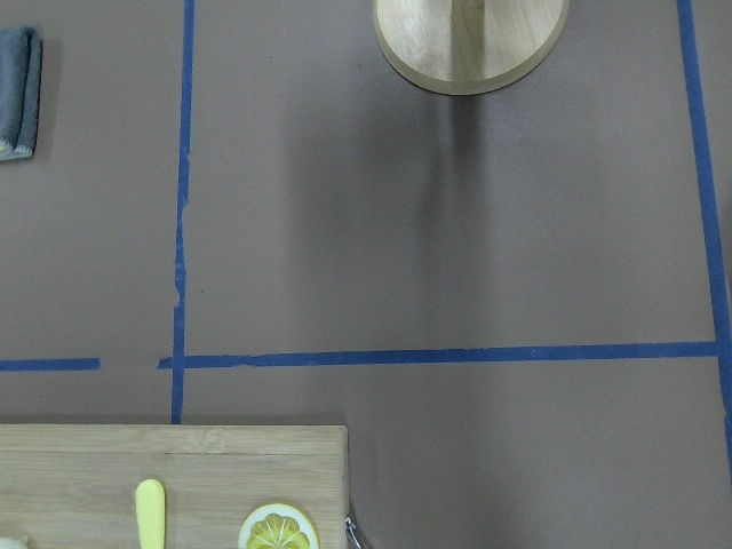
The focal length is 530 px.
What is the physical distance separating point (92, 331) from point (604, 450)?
1.352ft

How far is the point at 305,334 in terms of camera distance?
1.352 ft

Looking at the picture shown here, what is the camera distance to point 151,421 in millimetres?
428

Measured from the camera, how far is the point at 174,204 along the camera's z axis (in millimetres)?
450

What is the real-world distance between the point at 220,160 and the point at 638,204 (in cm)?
32.9

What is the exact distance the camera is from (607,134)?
38.8cm

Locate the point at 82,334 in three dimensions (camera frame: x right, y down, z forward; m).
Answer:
(-0.242, 0.053, 0.450)

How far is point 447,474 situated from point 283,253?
208 millimetres

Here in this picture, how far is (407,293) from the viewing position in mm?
401

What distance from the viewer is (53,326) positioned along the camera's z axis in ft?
1.50

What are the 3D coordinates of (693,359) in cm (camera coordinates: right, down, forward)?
(22.1, 5.9, 35.8)

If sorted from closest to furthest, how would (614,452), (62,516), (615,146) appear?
(614,452) < (615,146) < (62,516)

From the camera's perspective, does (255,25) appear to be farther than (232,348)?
Yes

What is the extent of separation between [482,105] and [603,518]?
1.012 ft

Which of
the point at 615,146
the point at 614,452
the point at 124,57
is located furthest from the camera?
the point at 124,57

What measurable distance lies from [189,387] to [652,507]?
0.35m

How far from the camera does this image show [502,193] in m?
0.40

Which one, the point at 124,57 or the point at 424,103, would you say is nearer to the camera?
the point at 424,103

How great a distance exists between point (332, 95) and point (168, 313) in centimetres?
22.5

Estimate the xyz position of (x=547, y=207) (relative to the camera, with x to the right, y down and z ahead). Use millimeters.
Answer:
(132, -48, 390)

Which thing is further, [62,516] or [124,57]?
[124,57]

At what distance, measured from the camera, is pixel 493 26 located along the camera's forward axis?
404mm

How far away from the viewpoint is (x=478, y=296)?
0.39 metres
